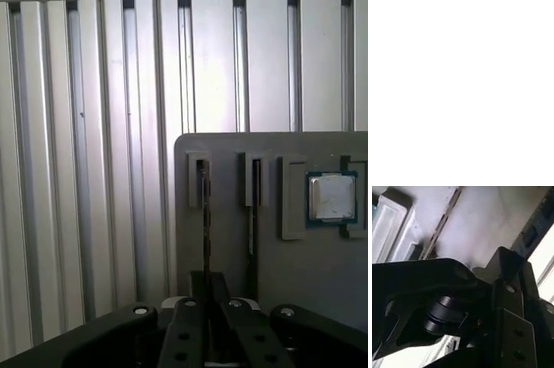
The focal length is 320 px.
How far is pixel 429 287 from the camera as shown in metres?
0.102

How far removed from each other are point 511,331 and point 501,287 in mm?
31

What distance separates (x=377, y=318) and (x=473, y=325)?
4.1 cm

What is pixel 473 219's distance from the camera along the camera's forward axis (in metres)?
0.200

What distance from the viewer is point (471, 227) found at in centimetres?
20.2

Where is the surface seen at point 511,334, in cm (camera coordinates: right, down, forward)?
(1.3, 1.6, 8.7)

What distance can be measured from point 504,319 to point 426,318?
0.091 feet

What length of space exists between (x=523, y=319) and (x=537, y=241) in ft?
0.175

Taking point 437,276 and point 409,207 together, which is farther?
point 409,207

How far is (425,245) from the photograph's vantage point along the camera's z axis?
0.691 feet

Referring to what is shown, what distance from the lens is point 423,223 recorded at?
0.205 meters

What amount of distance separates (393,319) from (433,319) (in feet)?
0.055

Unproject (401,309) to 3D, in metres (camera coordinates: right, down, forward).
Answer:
(-0.018, 0.010, 0.097)

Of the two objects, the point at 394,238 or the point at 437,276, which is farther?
the point at 394,238

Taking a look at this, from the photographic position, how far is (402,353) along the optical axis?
0.273 m

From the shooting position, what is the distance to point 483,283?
120mm

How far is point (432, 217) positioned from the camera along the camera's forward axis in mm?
202

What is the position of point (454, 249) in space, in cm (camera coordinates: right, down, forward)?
(-0.5, -1.8, 21.1)

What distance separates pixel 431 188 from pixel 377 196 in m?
0.034

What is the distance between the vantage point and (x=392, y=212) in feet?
0.641
